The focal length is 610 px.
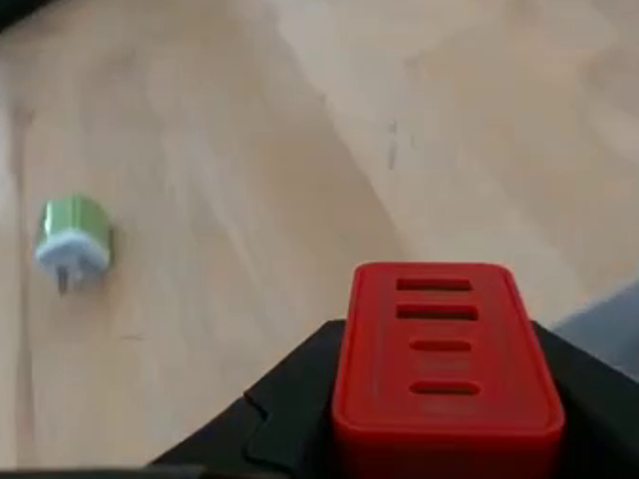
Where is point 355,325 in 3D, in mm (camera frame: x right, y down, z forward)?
(5, 12, 88)

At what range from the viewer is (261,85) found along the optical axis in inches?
14.04

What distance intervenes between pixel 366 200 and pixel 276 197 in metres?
0.049

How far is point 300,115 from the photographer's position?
328mm

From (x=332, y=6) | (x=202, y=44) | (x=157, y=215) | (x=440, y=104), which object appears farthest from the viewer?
(x=202, y=44)

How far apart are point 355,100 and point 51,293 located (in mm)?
188

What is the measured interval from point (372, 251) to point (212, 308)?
7.8cm

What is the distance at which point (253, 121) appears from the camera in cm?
34.2

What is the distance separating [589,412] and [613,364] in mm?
128

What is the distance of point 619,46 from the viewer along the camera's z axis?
268 millimetres

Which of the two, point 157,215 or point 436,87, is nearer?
point 436,87

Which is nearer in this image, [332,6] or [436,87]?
[436,87]

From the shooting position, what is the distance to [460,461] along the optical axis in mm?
67

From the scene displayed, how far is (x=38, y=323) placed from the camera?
320 millimetres

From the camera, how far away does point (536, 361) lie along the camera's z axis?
7.6 cm

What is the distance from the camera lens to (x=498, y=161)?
0.260 meters

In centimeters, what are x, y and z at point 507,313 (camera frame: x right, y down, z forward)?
(2.8, 1.1, 8.8)

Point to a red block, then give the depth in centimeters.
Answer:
(440, 368), 7.6 centimeters
